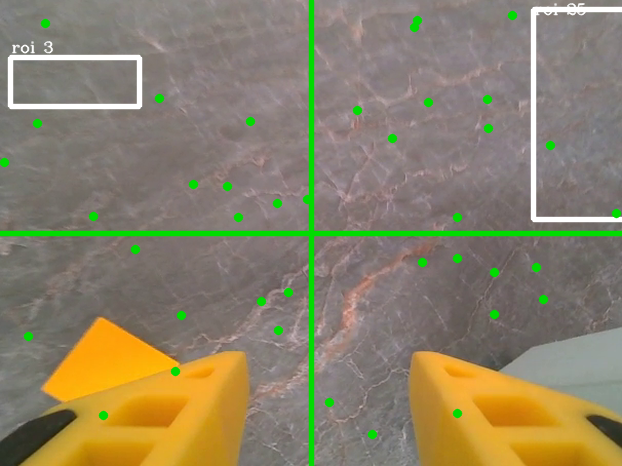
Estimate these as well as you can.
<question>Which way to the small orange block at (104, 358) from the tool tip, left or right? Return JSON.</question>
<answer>{"estimate": "left"}</answer>
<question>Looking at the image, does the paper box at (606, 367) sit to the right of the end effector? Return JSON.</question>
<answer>{"estimate": true}</answer>
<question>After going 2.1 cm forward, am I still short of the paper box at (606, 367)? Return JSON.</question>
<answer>{"estimate": true}</answer>
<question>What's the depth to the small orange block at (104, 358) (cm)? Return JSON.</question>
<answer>{"estimate_cm": 15.9}</answer>
